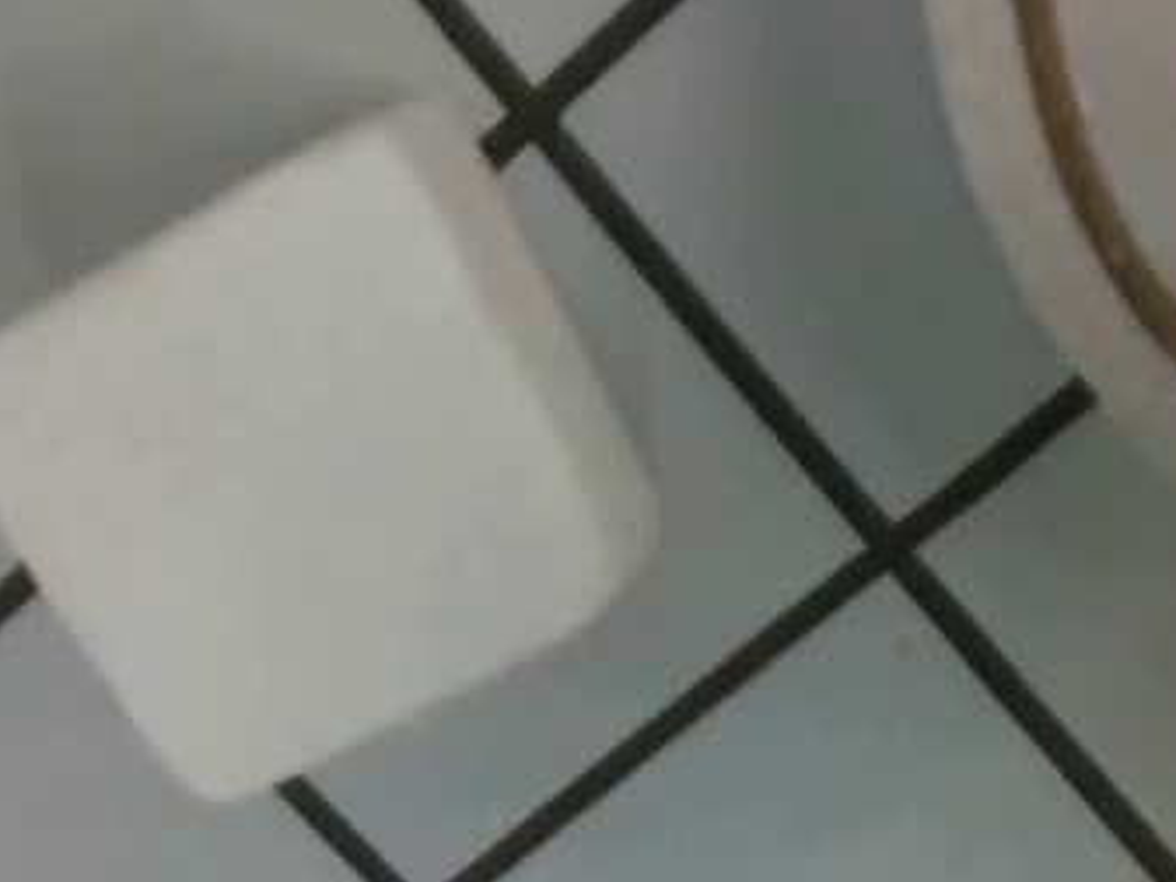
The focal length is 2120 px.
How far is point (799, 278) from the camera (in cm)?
15.5
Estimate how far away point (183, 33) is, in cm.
15.3
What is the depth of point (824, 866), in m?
0.17
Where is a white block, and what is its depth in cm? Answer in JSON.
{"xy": [288, 456], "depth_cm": 13.2}
